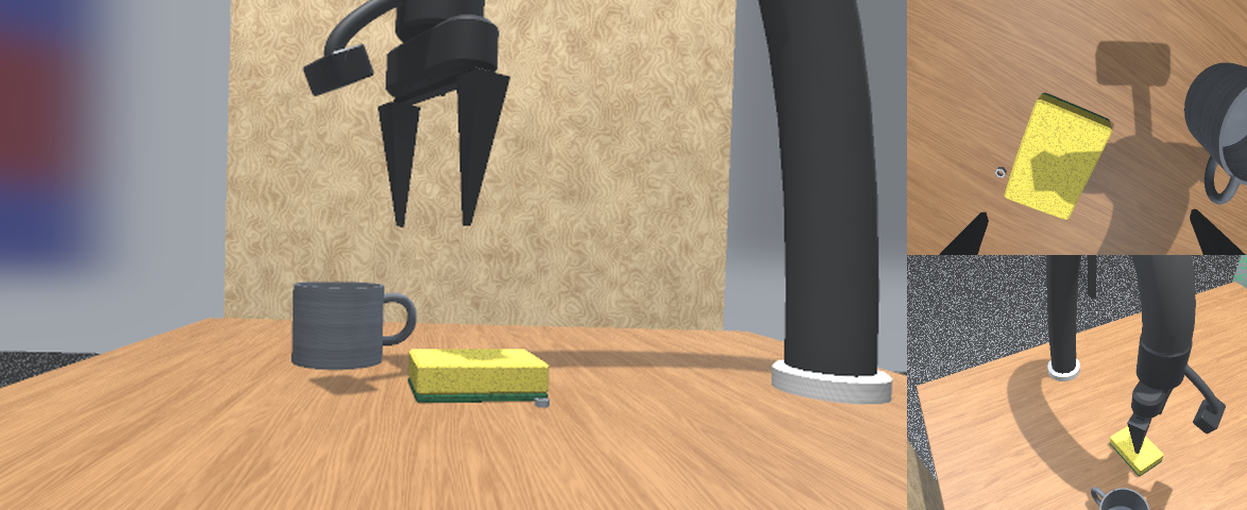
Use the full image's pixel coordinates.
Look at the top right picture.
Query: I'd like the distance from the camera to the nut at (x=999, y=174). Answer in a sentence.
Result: The camera sees the nut at (x=999, y=174) at a depth of 25.9cm.
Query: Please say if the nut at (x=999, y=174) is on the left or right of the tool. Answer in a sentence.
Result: The side of the gripper that the nut at (x=999, y=174) is on is the left.
